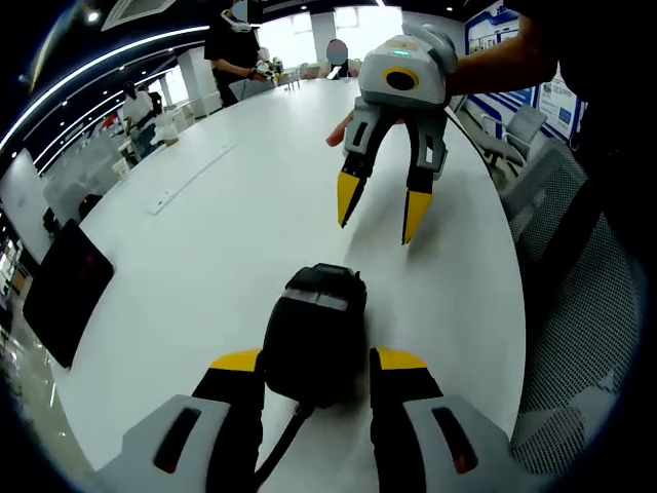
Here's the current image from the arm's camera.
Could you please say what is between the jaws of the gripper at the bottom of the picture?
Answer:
A black, rounded object with a dark cord.
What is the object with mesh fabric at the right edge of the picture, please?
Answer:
It is a chair with a mesh back.
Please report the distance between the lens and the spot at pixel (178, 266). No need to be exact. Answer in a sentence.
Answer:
The depth is 0.23m.
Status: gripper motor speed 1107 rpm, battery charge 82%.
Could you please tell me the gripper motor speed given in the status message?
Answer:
The gripper motor speed is 1107 rpm.
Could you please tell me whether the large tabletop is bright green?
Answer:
No, the large tabletop is white.
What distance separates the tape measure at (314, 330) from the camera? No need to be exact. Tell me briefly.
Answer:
0.09m.
